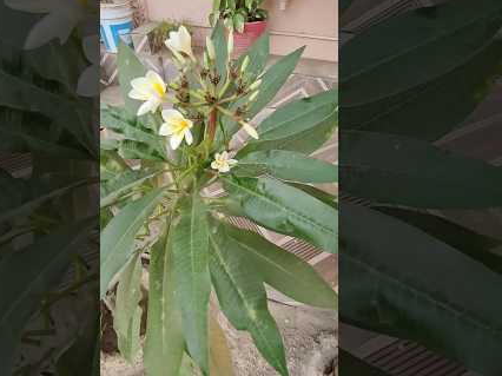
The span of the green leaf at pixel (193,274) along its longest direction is 26.5 centimetres.
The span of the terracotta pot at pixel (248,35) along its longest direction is 23.6 centimetres.
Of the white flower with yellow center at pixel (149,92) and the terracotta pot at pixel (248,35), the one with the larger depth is the terracotta pot.
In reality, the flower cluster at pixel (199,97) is 22.5 centimetres wide.
